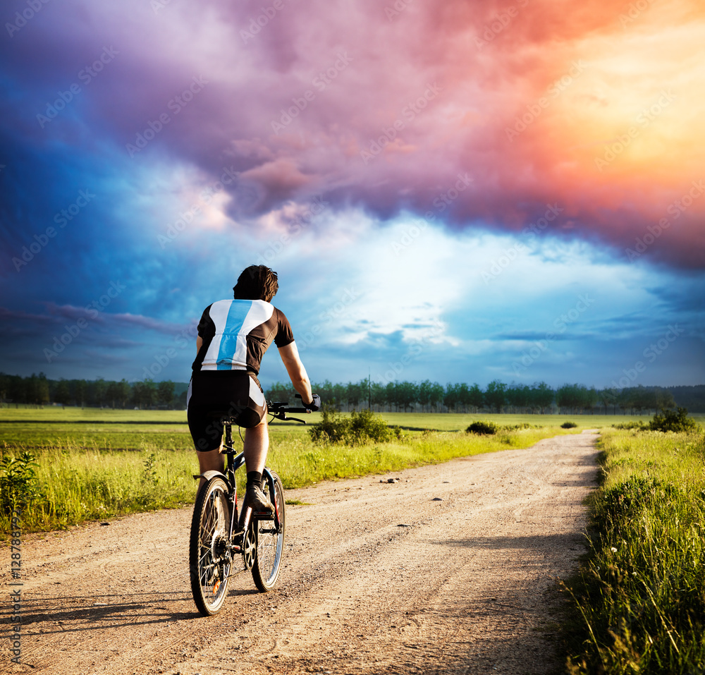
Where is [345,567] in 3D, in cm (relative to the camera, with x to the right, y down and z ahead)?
(-8, 252, 523)

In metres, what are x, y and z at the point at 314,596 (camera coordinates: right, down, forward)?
(-0.34, 2.34, 4.33)

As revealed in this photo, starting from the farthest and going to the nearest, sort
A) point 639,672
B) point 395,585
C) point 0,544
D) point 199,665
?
point 0,544 > point 395,585 > point 199,665 > point 639,672

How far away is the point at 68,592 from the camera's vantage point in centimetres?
443

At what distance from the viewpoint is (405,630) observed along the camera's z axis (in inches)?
140

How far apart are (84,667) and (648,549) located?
4.69 meters

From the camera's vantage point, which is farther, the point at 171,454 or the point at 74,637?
the point at 171,454

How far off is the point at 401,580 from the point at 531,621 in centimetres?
142

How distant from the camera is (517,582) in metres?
4.73

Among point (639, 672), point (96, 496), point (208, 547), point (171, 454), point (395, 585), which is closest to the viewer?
point (639, 672)

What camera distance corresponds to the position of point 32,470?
7602mm

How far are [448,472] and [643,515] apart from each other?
10521 millimetres

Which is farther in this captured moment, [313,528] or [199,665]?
[313,528]

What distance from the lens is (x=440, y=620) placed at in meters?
3.75

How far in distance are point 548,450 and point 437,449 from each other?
31.7 feet

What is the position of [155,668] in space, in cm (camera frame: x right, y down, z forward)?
(-124, 208, 301)

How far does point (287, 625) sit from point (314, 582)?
1.07 metres

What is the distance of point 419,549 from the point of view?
6.00 metres

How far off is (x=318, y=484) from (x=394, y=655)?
9417mm

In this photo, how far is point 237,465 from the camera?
4055 millimetres

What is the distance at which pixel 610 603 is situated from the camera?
11.4 ft

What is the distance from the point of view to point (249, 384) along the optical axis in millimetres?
3656

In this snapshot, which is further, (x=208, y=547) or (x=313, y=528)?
(x=313, y=528)
